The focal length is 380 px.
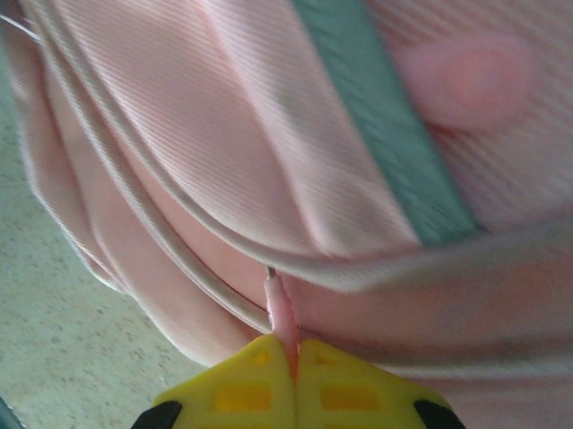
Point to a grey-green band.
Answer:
(386, 123)

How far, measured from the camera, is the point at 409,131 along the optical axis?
2.40 inches

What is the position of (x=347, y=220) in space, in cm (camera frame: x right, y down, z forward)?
(1.1, 0.1, 6.9)

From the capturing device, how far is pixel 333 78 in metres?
0.061

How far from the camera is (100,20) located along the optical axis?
0.271 ft

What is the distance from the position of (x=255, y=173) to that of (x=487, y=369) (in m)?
0.067

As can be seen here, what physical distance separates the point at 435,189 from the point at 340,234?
0.062ft

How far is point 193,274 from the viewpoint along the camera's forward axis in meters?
0.110

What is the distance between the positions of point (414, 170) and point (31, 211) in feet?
0.930

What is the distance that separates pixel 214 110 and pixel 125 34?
0.027 metres

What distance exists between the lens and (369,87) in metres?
0.060

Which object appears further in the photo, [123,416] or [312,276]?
[123,416]

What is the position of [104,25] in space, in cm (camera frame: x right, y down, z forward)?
(-4.0, -4.1, 8.2)

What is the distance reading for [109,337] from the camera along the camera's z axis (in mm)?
230

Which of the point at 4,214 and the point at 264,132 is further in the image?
the point at 4,214

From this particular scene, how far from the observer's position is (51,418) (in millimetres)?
246

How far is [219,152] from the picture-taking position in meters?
0.078

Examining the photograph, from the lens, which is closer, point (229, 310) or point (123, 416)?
point (229, 310)
